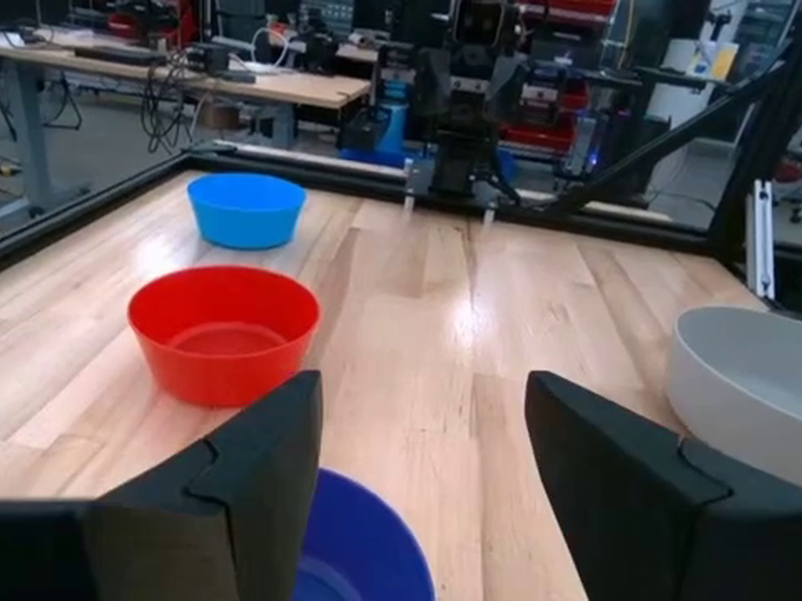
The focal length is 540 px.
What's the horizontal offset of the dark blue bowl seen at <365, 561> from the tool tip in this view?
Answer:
Left: 1.7 centimetres.
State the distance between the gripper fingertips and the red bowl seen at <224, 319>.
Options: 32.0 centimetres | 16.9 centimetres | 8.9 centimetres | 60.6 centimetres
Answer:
32.0 centimetres
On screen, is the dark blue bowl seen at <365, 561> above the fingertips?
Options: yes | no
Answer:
no
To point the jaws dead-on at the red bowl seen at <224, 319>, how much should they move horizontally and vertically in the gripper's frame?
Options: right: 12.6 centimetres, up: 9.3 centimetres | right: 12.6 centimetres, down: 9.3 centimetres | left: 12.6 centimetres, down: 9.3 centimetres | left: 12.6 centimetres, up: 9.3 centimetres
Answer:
left: 12.6 centimetres, down: 9.3 centimetres
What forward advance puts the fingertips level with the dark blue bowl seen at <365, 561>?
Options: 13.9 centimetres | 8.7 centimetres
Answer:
8.7 centimetres
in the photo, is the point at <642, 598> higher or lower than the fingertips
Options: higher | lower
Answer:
lower
